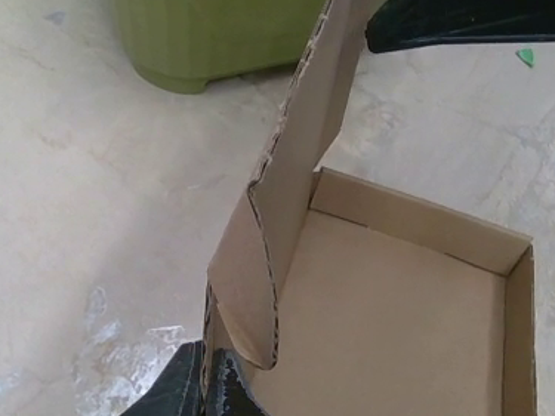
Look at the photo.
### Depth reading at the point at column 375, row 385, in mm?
312

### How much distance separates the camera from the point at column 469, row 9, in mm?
235

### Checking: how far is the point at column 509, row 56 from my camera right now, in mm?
566

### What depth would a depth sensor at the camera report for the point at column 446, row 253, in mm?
366

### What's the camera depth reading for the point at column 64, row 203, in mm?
417

